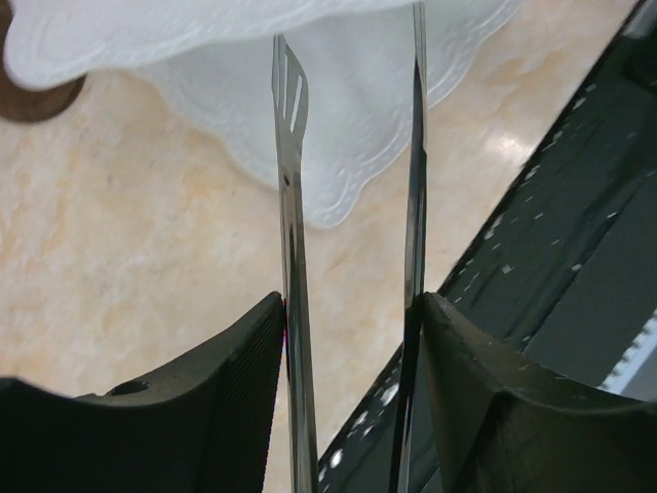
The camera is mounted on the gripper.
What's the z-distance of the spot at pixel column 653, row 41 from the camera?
26.0 centimetres
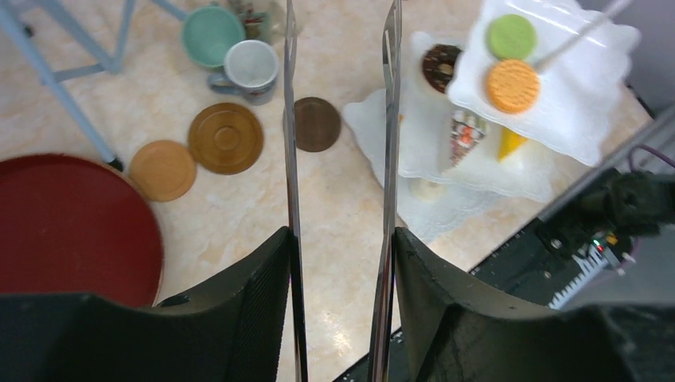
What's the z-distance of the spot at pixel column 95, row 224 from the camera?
46.9 centimetres
